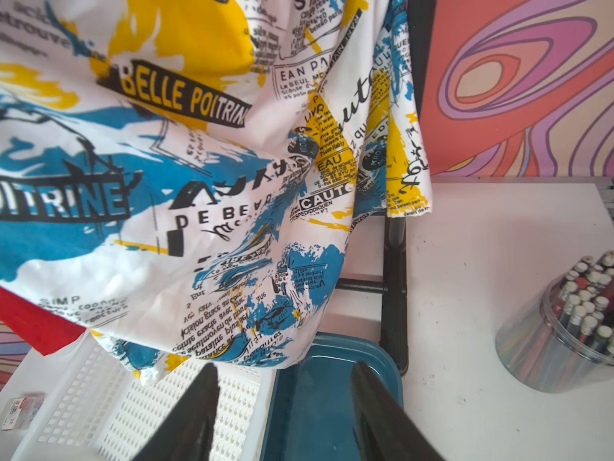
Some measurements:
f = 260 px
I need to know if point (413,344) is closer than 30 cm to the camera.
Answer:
no
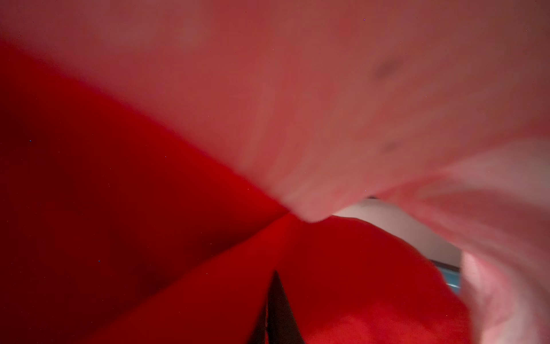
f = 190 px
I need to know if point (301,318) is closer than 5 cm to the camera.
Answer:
no
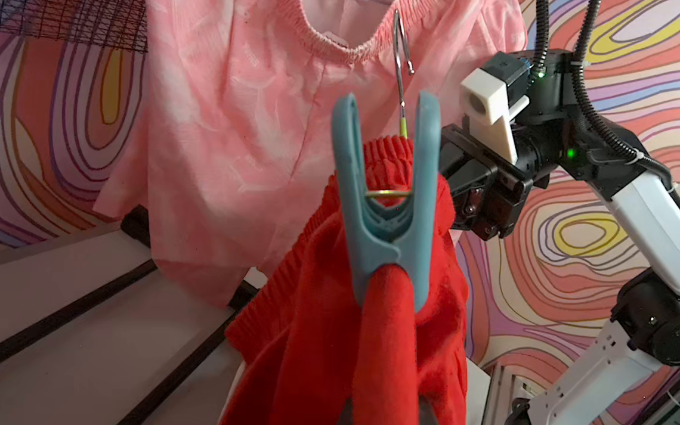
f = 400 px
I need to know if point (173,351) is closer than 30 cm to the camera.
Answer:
no
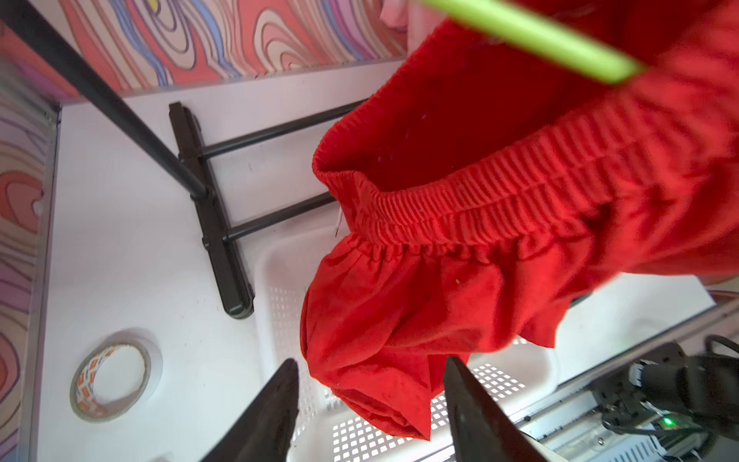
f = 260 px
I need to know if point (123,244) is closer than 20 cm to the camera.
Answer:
no
